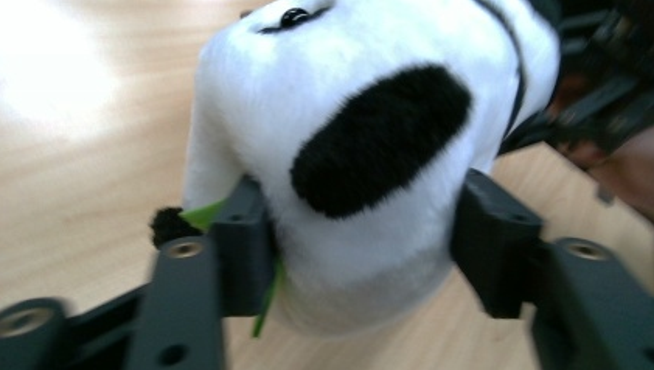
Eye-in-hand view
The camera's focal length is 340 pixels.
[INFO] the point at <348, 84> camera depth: 0.08 metres
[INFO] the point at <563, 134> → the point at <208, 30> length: 0.33 metres
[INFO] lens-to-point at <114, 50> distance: 0.28 metres
